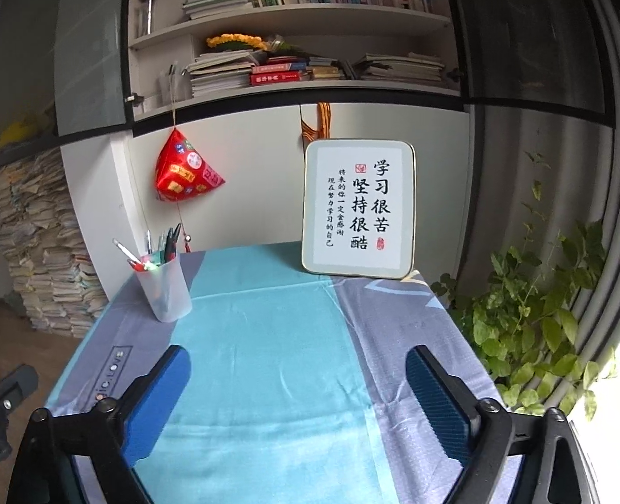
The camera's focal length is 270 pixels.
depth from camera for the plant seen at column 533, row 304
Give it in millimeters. 424 mm
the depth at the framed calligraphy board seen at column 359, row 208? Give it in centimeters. 45.2 cm
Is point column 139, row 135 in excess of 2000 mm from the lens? no
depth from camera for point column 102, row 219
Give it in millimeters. 676 mm
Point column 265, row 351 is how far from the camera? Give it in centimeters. 32.1 cm
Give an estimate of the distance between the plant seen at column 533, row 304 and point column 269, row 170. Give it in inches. 28.5 in
